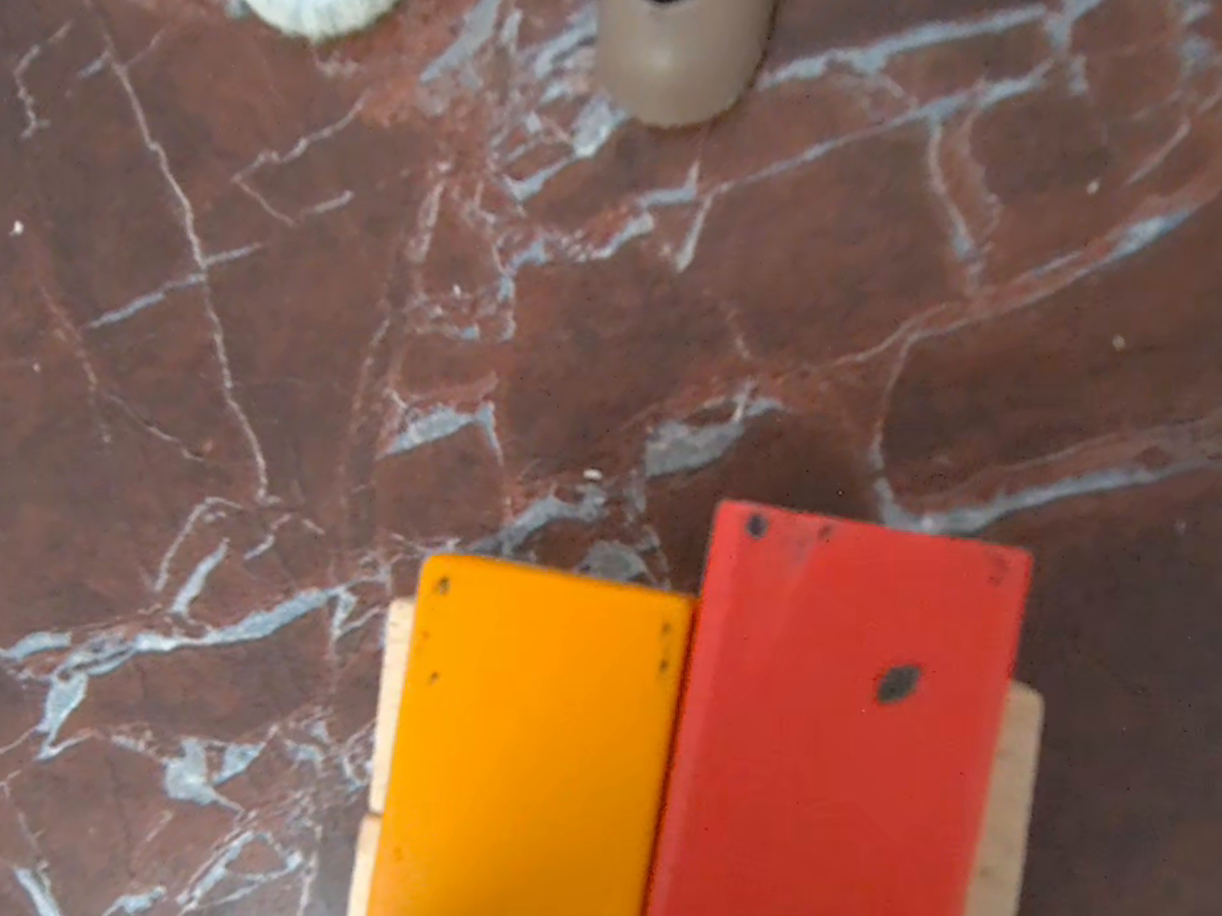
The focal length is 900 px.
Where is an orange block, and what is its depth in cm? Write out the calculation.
Pixel: (515, 870)
Opposite edges: (361, 847), (644, 893)
Size in pixels = sqrt((644 - 361)**2 + (893 - 847)**2) = 287 px
Physical size ~ 3.0 cm
Distance from the camera = focal length * physical size / size in pixels = 900 * 3.0 / 287 = 9.4 cm
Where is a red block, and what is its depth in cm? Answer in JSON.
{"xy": [817, 857], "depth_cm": 8.6}
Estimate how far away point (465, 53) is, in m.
0.121
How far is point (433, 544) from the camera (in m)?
0.123
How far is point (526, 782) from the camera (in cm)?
9.1
